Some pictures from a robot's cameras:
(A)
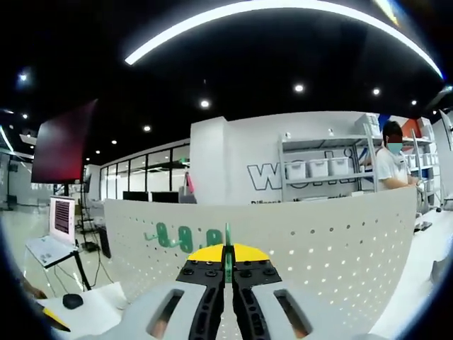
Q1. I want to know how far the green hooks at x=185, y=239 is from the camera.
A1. 0.21 m.

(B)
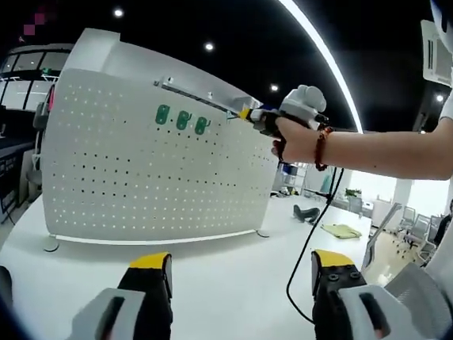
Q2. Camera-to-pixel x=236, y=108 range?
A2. 3.15 m.

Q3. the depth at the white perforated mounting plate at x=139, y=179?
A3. 0.34 m.

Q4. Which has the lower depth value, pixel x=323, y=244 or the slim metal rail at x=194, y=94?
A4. Pixel x=323, y=244.

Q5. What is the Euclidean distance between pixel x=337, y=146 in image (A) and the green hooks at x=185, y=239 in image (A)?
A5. 2.74 m.

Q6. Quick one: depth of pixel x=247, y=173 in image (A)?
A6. 2.68 m.

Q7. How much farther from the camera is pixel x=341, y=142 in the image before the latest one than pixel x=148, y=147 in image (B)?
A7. 1.52 m.

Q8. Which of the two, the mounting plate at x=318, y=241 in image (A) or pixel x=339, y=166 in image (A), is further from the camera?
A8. Pixel x=339, y=166 in image (A).

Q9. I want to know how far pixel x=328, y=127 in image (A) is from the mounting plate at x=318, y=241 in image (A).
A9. 2.90 m.

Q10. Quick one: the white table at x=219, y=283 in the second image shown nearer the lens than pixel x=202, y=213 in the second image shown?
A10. Yes.

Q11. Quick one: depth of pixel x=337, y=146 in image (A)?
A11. 2.05 m.

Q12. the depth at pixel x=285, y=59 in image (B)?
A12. 2.42 m.

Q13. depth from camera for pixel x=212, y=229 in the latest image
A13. 0.49 m.

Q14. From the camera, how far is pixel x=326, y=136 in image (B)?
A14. 0.21 m.

